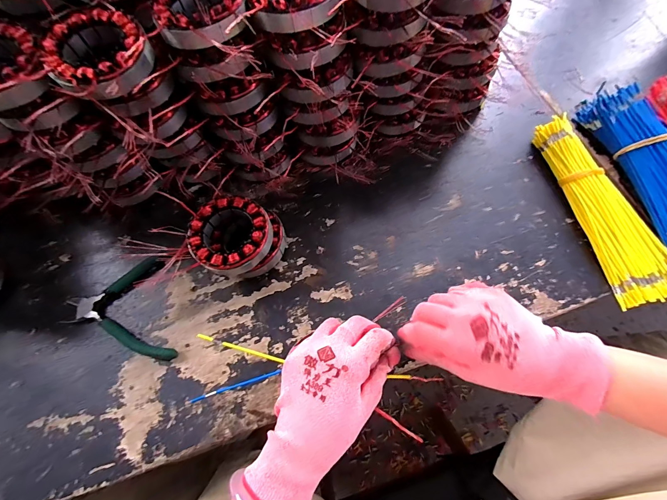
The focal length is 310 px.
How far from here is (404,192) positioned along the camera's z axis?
407 mm

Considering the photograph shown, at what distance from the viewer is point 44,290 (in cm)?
37.5

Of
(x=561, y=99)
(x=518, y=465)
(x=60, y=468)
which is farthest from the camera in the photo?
(x=561, y=99)

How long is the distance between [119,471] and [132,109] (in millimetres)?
353

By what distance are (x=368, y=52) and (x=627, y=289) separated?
37.1cm

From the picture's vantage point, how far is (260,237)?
322 mm

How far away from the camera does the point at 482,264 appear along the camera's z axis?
0.35 metres

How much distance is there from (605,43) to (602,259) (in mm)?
376

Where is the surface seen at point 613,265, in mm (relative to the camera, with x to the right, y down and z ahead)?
(303, 16, 333)

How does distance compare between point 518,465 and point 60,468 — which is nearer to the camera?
point 60,468

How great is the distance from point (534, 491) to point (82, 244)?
2.091 ft

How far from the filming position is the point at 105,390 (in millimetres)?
321

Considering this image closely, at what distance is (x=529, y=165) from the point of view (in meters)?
0.41

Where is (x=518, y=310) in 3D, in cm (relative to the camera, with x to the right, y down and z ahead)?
(14.8, 4.8, 24.5)

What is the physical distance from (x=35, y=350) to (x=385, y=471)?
75.2cm

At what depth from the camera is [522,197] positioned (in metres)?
0.39

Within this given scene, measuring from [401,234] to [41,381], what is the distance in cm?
43.5

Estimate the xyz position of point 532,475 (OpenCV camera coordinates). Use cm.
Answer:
(23.7, 26.8, 36.0)

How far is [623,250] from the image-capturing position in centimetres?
33.2

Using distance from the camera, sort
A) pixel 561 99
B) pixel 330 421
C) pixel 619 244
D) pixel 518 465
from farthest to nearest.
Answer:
pixel 561 99
pixel 518 465
pixel 619 244
pixel 330 421

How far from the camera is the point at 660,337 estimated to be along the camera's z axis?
0.42 m

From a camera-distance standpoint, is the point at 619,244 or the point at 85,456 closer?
the point at 85,456

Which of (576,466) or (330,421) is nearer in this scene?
(330,421)
